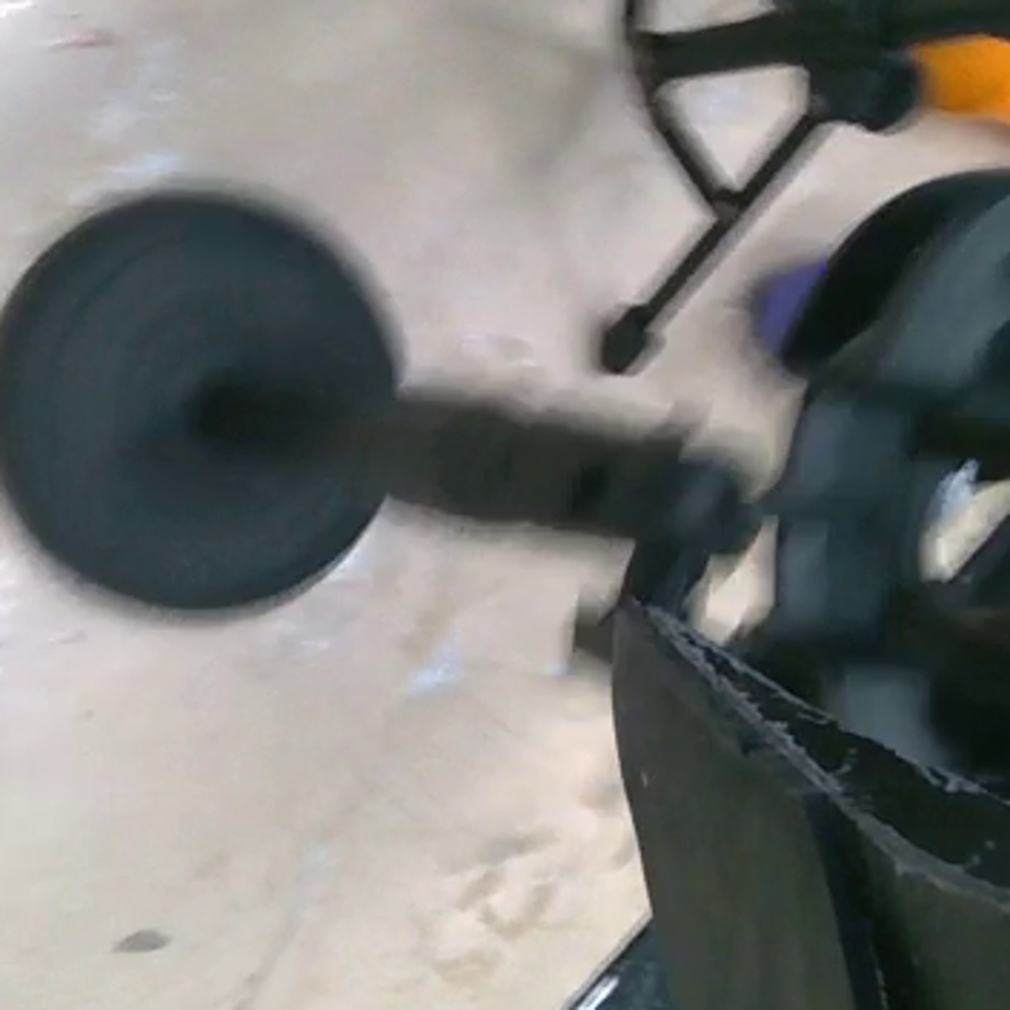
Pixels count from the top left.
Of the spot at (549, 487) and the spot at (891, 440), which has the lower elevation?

the spot at (549, 487)

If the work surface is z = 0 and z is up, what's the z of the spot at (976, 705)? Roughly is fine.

21cm

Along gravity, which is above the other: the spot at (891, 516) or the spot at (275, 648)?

the spot at (891, 516)

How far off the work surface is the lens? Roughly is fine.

30cm

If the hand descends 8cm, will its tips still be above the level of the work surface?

yes

